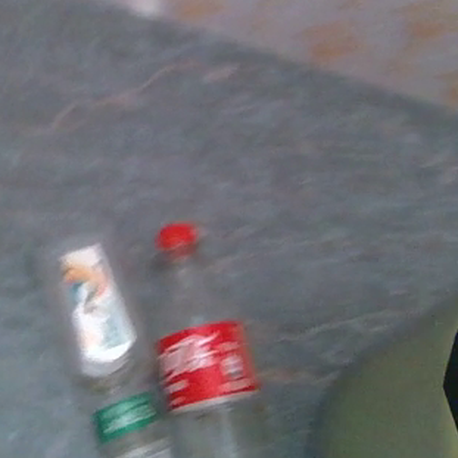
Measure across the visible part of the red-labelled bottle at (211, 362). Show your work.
Physical span ≈ 6.1 cm
Opposite edges: (160, 375), (249, 353)
Apparent span = √((249 - 160)² + (375 - 353)²) = 92 px
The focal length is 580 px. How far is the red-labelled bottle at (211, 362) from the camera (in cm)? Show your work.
Distance from the camera = focal length · physical span / apparent span = 580 · 6.1 / 92 = 38.5 cm
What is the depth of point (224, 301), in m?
0.46
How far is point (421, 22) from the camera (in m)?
0.52
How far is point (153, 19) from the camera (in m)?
0.60
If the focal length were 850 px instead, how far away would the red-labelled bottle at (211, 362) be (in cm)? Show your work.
Distance from the camera = focal length · physical span / apparent span = 850 · 6.1 / 92 = 56.4 cm
